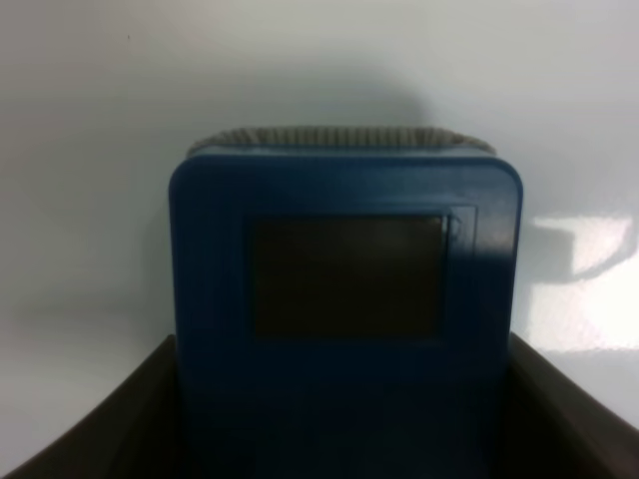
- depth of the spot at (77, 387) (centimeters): 16.3
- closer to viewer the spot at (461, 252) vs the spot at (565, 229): spot at (461, 252)
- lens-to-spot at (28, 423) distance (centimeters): 16.5
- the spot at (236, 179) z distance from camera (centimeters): 10.8
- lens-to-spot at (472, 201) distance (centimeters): 11.1
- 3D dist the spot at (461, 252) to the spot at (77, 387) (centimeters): 11.0
